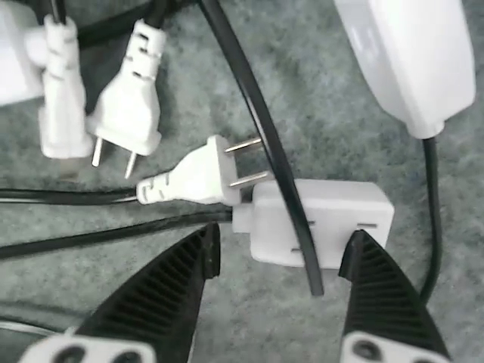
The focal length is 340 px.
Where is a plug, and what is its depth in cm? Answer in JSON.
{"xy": [204, 178], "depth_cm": 12.1}
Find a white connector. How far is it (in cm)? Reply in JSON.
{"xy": [125, 117], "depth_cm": 11.6}
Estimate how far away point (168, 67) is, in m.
0.118
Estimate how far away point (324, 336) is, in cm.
16.9
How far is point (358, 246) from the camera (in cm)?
11.6
